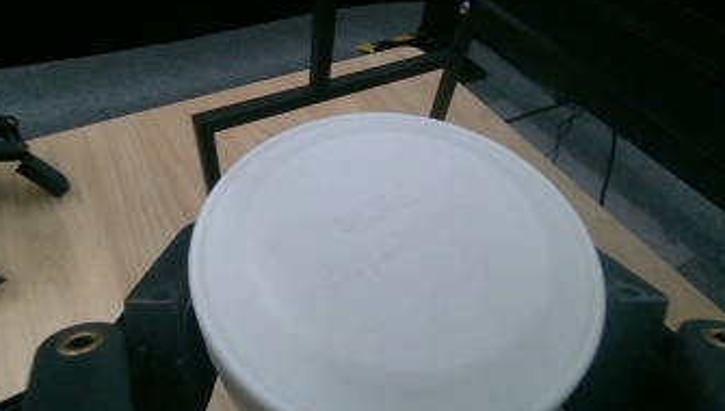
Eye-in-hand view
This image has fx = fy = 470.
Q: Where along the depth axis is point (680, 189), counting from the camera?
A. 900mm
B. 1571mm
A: B
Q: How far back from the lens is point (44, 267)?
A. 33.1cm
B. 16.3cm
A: A
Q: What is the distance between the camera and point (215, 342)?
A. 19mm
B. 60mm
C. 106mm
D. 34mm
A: B
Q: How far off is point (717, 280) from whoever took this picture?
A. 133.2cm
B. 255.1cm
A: A
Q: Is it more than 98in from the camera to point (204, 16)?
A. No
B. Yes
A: A
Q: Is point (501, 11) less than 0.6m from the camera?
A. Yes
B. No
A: A
